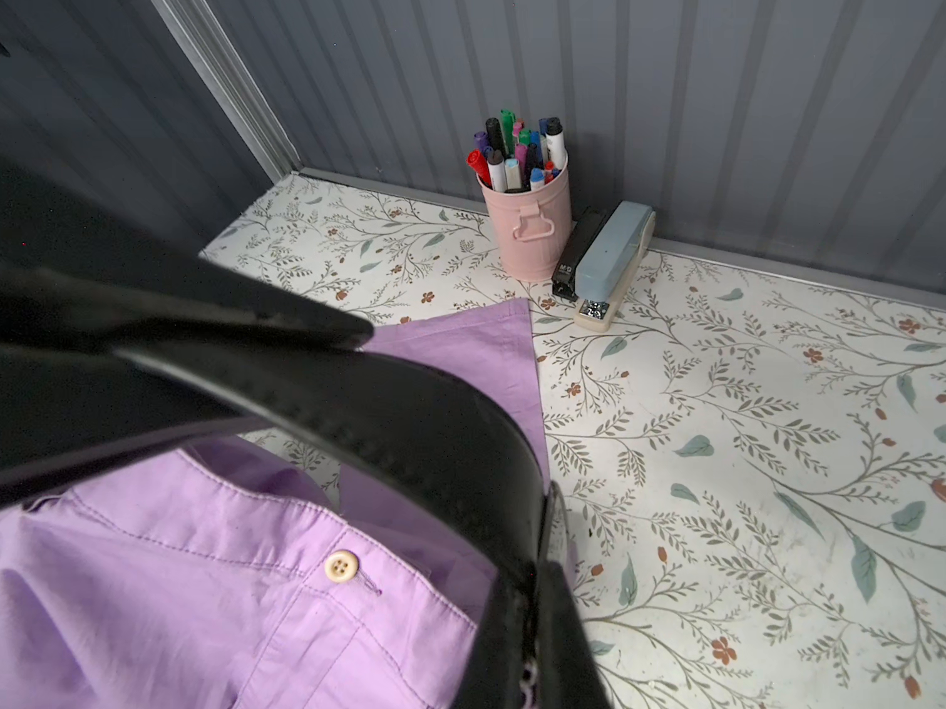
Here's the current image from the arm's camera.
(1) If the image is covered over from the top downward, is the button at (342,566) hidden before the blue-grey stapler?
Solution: no
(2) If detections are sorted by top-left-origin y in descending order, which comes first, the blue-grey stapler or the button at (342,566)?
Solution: the button
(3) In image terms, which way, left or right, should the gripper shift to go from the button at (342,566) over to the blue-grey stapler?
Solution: right
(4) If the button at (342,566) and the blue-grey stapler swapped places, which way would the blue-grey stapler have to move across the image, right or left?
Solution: left
